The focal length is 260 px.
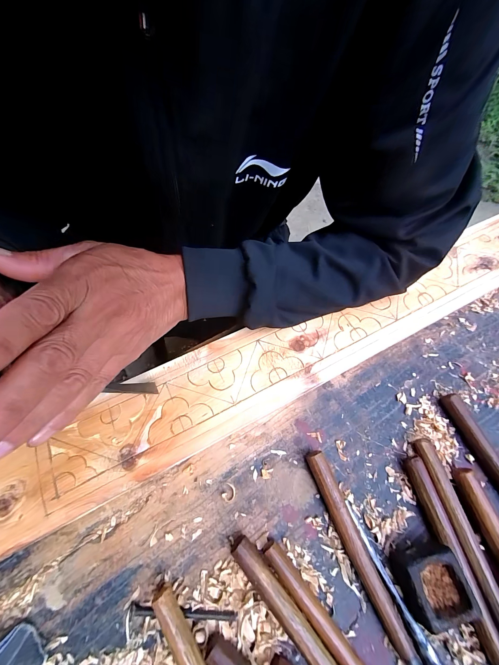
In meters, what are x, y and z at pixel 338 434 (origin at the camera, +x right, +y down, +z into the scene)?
(0.098, 0.114, 0.284)

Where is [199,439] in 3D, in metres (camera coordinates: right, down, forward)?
(-0.049, 0.104, 0.250)

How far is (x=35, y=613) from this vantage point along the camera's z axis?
21.1cm

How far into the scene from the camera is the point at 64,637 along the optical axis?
0.206 m

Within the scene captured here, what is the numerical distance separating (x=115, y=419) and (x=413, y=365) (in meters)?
0.353

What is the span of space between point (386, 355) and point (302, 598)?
0.262 m

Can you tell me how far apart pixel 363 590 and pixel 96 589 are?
0.759 feet

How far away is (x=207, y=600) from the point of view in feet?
0.714

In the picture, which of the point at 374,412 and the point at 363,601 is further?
the point at 374,412

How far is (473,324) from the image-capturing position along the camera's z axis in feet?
1.181

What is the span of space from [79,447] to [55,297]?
166 mm

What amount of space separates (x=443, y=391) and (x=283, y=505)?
235 millimetres

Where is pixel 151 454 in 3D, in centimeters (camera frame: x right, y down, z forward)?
(-9.2, 11.4, 23.9)

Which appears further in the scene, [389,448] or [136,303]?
[389,448]

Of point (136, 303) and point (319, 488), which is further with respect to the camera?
point (319, 488)

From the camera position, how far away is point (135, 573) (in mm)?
225

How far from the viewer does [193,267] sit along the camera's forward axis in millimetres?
245

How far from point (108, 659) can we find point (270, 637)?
0.129 meters

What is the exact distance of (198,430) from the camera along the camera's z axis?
0.252 metres

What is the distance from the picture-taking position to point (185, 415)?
256 millimetres

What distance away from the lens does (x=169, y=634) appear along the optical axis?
0.194 metres
